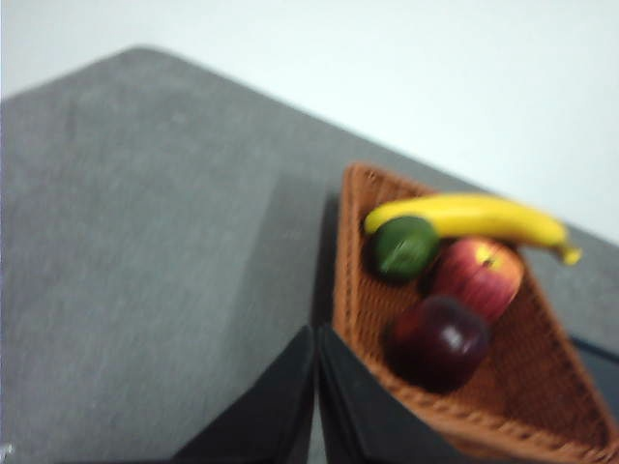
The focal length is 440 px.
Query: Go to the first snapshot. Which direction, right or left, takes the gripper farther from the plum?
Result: Left.
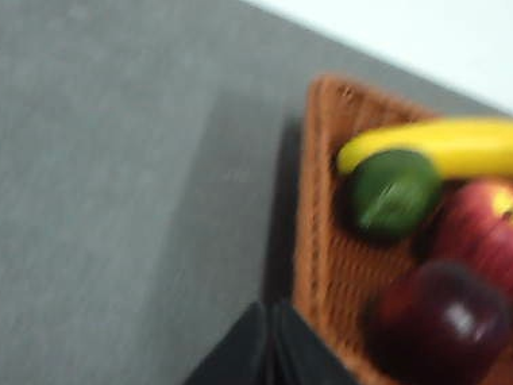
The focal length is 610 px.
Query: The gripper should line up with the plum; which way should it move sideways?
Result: Right.
